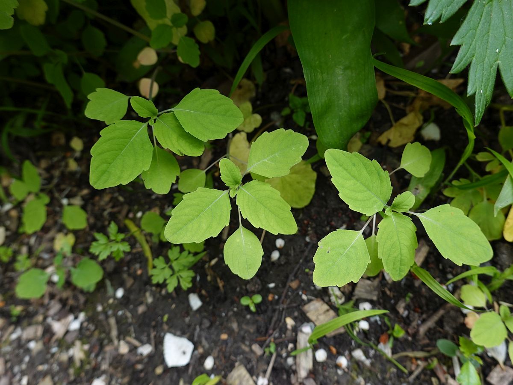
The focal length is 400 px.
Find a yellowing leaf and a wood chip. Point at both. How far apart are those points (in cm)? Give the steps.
Yellowing leaf: pixel (402, 130), depth ≈ 29.2 cm
Wood chip: pixel (321, 314), depth ≈ 27.8 cm
Difference across the image ≈ 14.3 cm
Depth difference = 29.2 - 27.8 = 1.4 cm
Straight-line distance = sqrt(difference across the image^2 + depth difference^2) = sqrt(14.3^2 + 1.4^2) = 14.4 cm
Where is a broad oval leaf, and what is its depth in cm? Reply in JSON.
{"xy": [456, 235], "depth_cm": 20.0}
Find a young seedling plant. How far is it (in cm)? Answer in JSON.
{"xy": [393, 226], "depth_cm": 20.2}
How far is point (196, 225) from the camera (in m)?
0.21
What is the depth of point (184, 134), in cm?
21.9
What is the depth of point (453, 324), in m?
0.26
